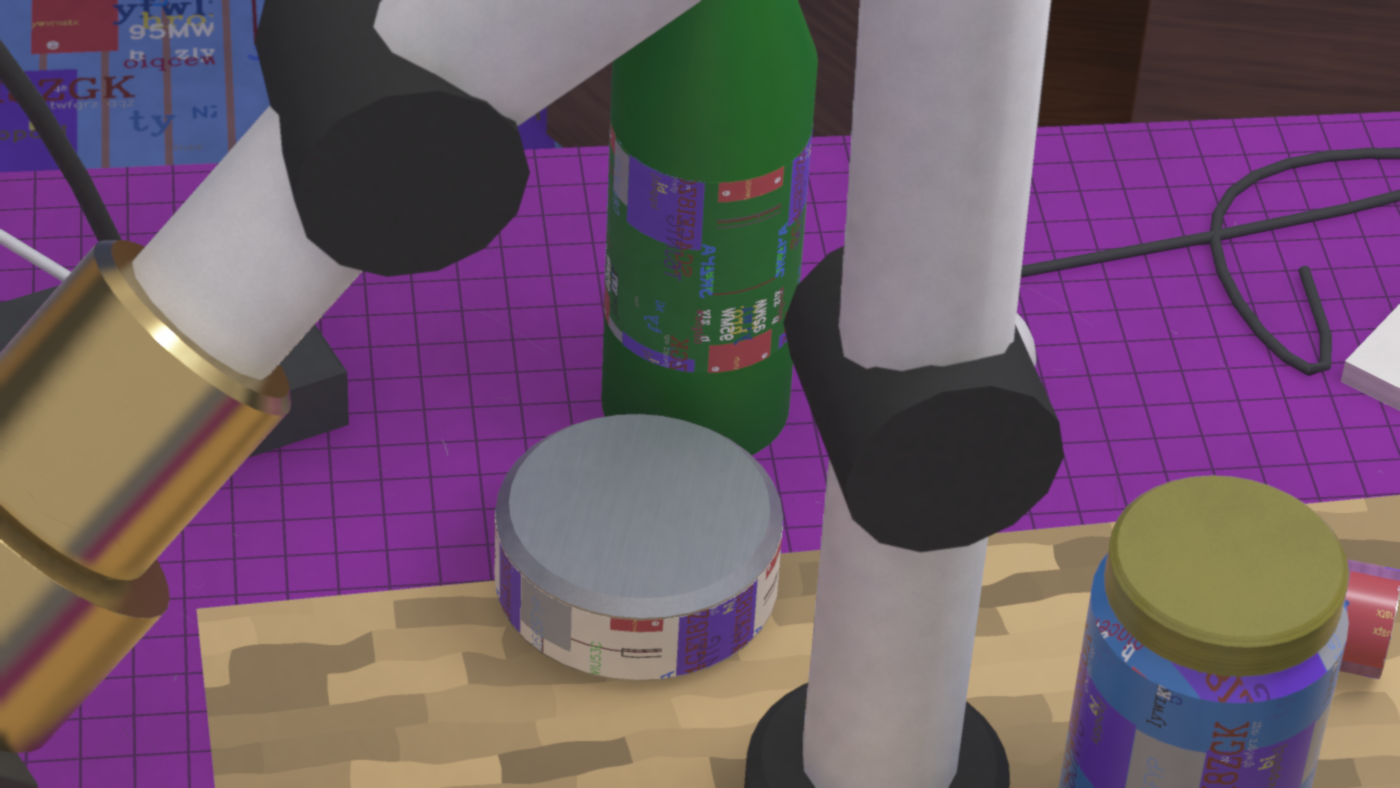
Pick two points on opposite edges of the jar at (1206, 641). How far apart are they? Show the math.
Physical size ≈ 6.6 cm
Opposite edges: (1086, 622), (1340, 664)
Size in the image = √((1340 - 1086)² + (664 - 622)²) = 257 px
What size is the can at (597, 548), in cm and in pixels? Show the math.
Physical size ≈ 8.3 cm
Opposite edges: (495, 548), (780, 548)
Size in the image = 780 - 495 = 285 px
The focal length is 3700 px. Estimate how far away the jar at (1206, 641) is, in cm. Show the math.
Depth = focal length × physical size / size in the image = 3700 × 6.6 / 257 = 95.0 cm
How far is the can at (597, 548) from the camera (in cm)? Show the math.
Depth = focal length × physical size / size in the image = 3700 × 8.3 / 285 = 107.8 cm
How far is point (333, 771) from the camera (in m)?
1.055
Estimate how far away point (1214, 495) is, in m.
0.978
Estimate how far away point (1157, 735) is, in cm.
96.6
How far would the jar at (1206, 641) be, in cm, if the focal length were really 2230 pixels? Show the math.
Depth = focal length × physical size / size in the image = 2230 × 6.6 / 257 = 57.3 cm
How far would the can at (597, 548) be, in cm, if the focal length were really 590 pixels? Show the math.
Depth = focal length × physical size / size in the image = 590 × 8.3 / 285 = 17.2 cm
